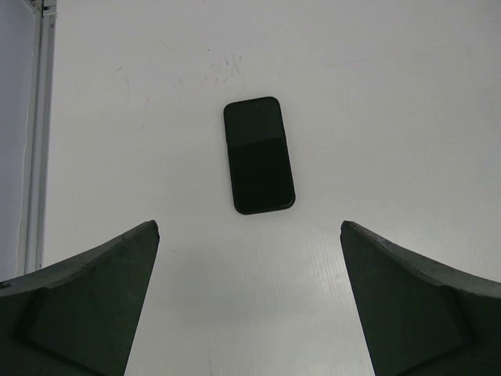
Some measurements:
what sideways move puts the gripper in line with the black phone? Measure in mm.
9 millimetres right
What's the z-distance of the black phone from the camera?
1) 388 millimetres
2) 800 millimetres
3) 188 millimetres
1
